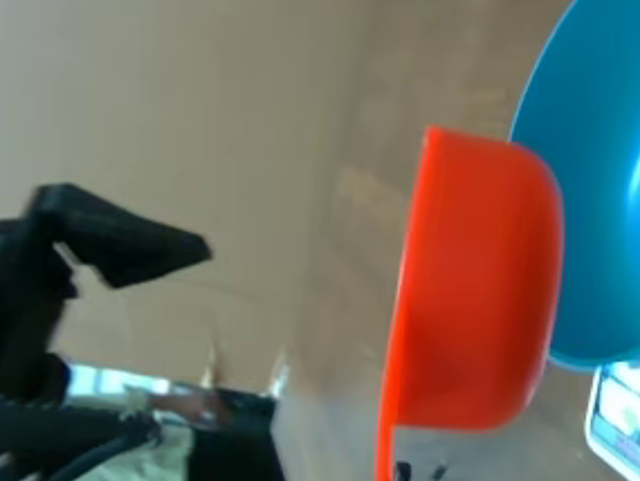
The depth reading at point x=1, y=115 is 96.4 centimeters.
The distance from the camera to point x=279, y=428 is 107.7 centimeters.
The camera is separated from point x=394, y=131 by 86.2 centimeters.
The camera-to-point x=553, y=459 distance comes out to 42.2 centimeters.
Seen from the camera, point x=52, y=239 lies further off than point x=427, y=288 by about 25.8 centimeters.
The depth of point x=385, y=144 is 87.8 centimeters.
